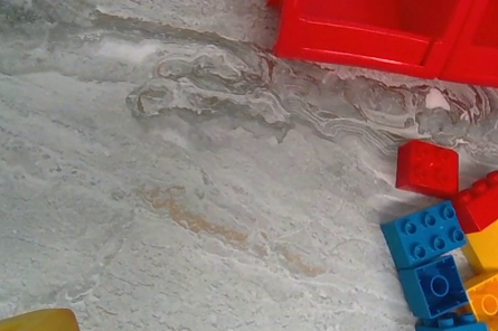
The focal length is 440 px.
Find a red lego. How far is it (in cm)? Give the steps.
Position in the image: (428, 167)
Edges: (398, 162), (458, 175)
Apparent span = sqrt((458 - 398)^2 + (175 - 162)^2) = 61 px
Actual span ≈ 4.3 cm
Distance from the camera = focal length * actual span / apparent span = 440 * 4.3 / 61 = 31.0 cm
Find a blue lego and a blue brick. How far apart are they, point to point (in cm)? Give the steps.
Blue lego: at (433, 286), depth ≈ 28.6 cm
Blue brick: at (417, 238), depth ≈ 28.6 cm
Offset across the image ≈ 3.3 cm
Depth offset = 28.6 - 28.6 = 0.0 cm
Straight-line distance = sqrt(offset across the image^2 + depth offset^2) = sqrt(3.3^2 + 0.0^2) = 3.3 cm
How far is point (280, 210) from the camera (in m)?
0.283
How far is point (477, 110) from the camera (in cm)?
35.2
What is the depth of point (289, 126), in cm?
29.9
